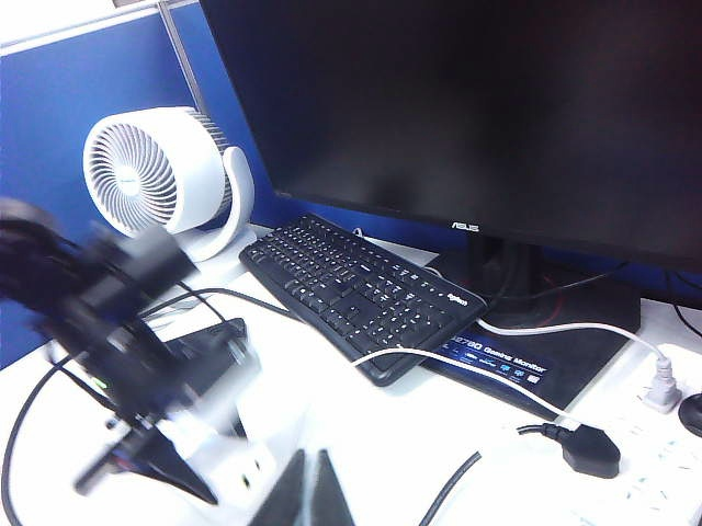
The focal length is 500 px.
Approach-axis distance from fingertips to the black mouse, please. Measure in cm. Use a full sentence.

The forward distance from the fingertips along the gripper's axis to the black mouse is 20.4 cm.

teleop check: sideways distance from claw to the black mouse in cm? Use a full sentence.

Taken left-right from the claw, the black mouse is located 25.4 cm to the right.

